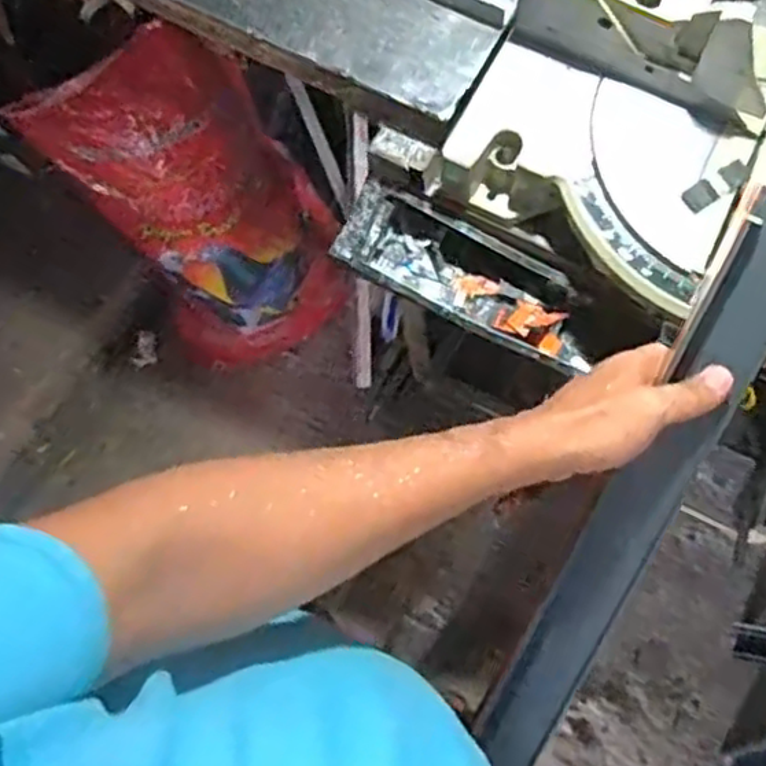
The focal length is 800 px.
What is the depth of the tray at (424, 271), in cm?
71.6
